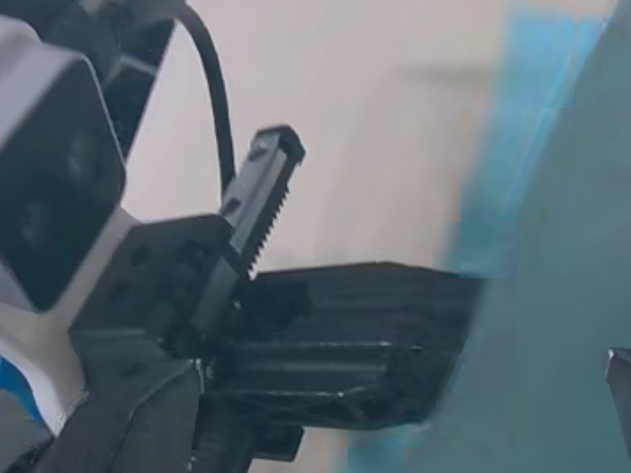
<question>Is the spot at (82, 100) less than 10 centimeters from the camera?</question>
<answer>no</answer>
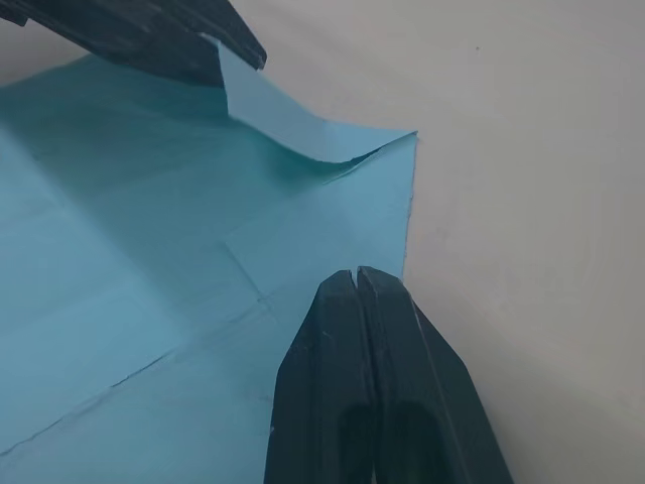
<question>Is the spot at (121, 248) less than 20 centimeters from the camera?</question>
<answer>yes</answer>
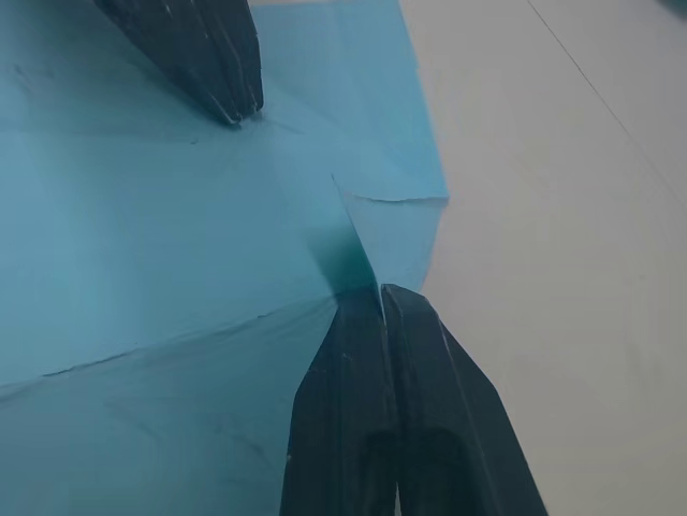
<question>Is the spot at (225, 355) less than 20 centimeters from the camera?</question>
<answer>yes</answer>
